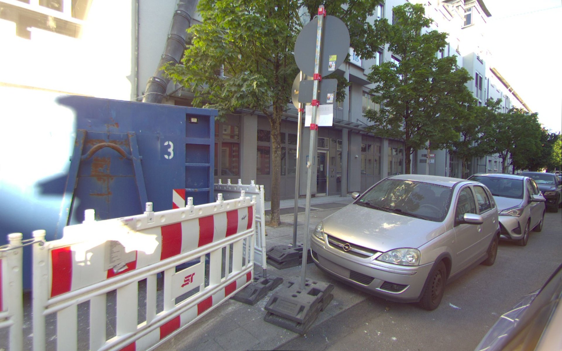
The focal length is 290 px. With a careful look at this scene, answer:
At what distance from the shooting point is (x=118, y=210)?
3.20m

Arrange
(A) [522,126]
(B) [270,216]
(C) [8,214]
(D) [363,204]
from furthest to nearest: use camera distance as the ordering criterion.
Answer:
(A) [522,126], (B) [270,216], (D) [363,204], (C) [8,214]

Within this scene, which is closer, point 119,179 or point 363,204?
point 119,179

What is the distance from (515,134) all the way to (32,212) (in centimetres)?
3324

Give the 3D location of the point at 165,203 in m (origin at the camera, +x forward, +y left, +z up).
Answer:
(3.43, 1.32, -0.35)

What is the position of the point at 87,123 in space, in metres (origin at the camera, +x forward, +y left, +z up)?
(3.06, 2.00, 0.50)

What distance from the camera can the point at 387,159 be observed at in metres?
19.1

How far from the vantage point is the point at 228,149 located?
18.3m

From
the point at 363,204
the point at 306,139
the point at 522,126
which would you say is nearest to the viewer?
the point at 363,204

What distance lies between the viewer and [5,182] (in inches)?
109

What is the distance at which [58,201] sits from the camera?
2.91 meters

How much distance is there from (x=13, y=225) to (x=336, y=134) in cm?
1421

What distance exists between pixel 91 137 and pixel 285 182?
33.9 feet

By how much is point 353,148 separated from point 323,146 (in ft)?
6.86

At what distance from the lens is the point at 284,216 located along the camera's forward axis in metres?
8.26

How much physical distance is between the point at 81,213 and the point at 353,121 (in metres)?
15.1

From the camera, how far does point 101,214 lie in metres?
3.12

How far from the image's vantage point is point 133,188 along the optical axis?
3253 millimetres

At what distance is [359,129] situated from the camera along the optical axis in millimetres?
14927

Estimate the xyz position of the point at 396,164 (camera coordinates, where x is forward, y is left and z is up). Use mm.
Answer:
(20393, -8367, 491)

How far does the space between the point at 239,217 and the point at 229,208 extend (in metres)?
1.90

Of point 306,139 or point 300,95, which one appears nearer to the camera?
point 300,95

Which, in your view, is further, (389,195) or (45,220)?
(389,195)
